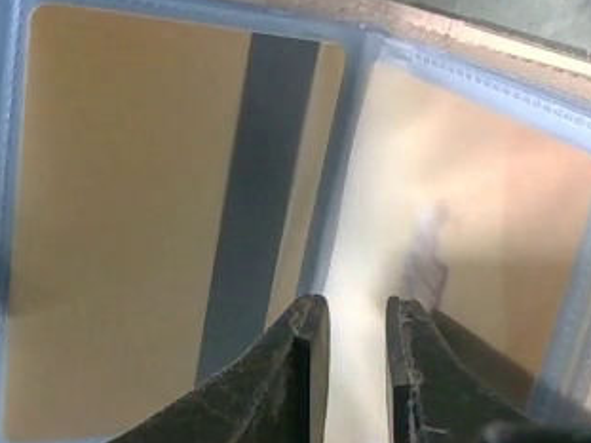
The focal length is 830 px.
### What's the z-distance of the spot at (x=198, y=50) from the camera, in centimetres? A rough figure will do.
15 cm or so.

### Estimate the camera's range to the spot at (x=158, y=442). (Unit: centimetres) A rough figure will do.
Close to 9 cm.

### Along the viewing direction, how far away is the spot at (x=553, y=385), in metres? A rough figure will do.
The spot at (x=553, y=385) sits about 0.13 m away.

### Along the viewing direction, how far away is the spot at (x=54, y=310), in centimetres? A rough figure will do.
16 cm.

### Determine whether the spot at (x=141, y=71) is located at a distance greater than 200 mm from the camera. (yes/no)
No.

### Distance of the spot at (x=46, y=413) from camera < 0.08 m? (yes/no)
No.

